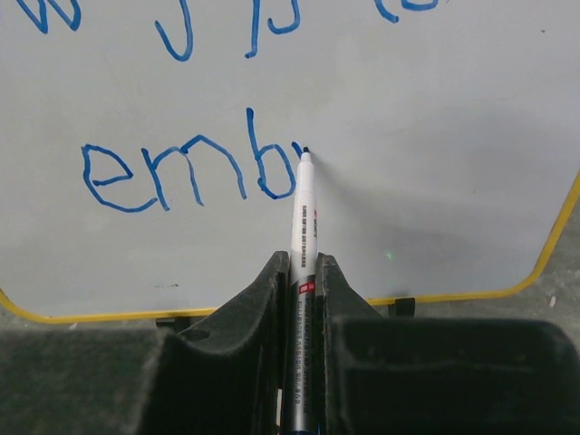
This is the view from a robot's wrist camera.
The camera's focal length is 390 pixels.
Question: Can you tell me whether pixel 24,22 or pixel 29,128 is closer to the camera?
Answer: pixel 24,22

Question: Give me the range from the camera to pixel 556,38. Measure in inches.
Answer: 6.1 inches

Question: How far is pixel 242,137 to pixel 268,82? Measure in inches.
Answer: 1.2 inches

Question: What distance is pixel 242,137 from the camera at? Measure in inches.
Answer: 7.4 inches

Question: Distance of pixel 268,82 from the lens? Measure in inches.
Answer: 6.8 inches

